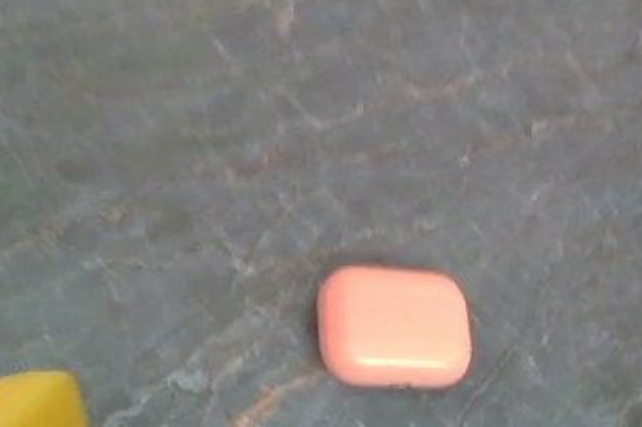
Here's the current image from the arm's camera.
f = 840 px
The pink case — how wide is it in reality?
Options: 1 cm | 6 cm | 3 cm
6 cm
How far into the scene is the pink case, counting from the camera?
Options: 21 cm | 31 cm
31 cm
